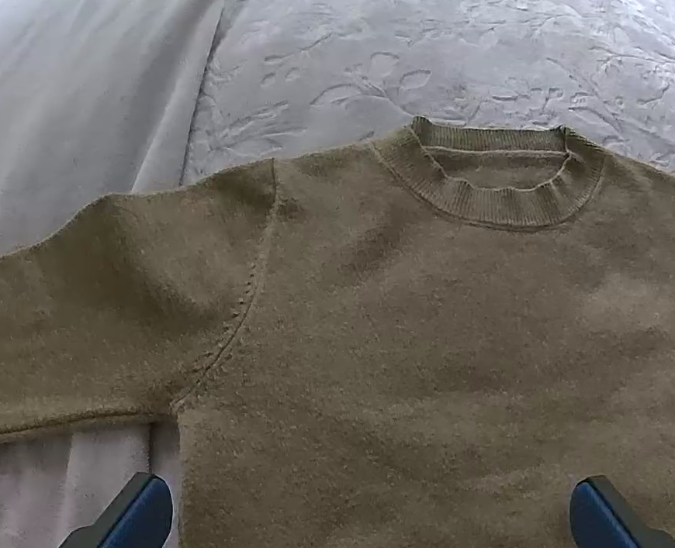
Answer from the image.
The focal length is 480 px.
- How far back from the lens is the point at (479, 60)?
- 47.2 centimeters from the camera.
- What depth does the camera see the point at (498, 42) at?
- Roughly 48.7 centimeters.
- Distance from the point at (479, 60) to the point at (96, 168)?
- Around 40.3 centimeters.
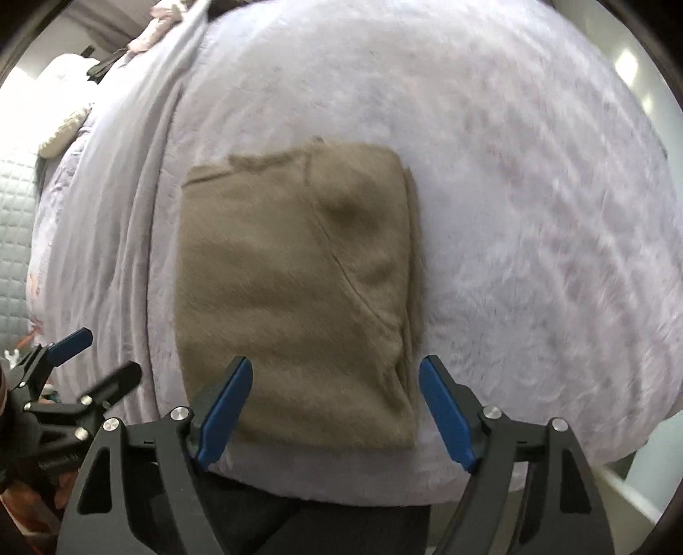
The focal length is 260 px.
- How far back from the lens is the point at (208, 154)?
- 28.1 centimeters from the camera.
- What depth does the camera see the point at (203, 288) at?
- Roughly 21.4 centimeters.
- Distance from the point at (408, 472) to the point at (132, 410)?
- Around 40.8 centimeters.
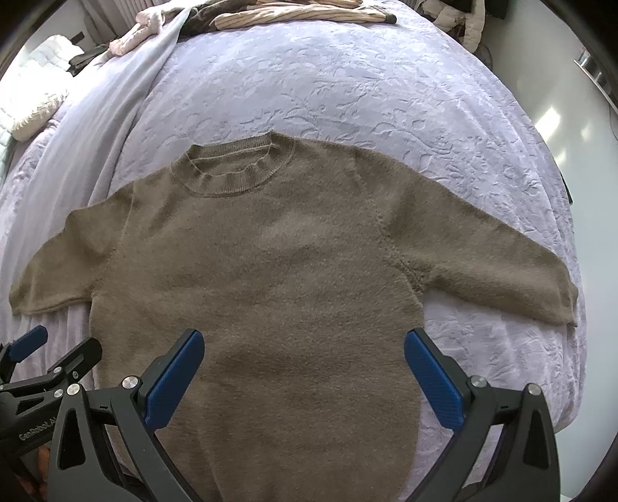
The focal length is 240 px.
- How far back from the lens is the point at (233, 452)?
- 18.8 centimeters from the camera.
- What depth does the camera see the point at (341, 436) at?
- Roughly 19.4 centimeters.
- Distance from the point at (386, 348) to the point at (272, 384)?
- Around 11.9 centimeters.
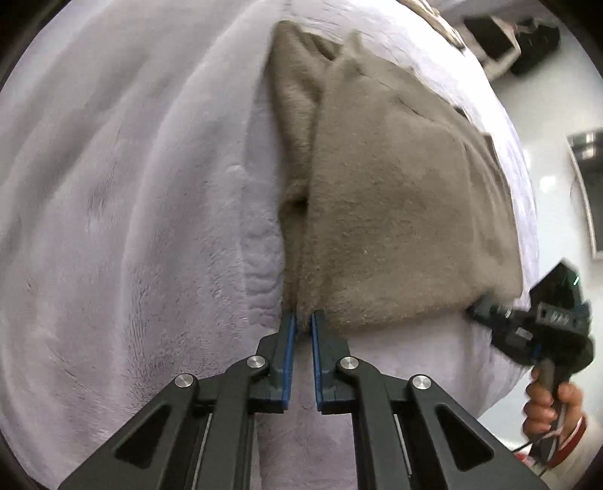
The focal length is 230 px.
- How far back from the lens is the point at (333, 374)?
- 7.3 centimeters from the camera.
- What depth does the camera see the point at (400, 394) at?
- Roughly 6.2 centimeters.
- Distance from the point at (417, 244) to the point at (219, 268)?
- Around 12.2 centimeters.
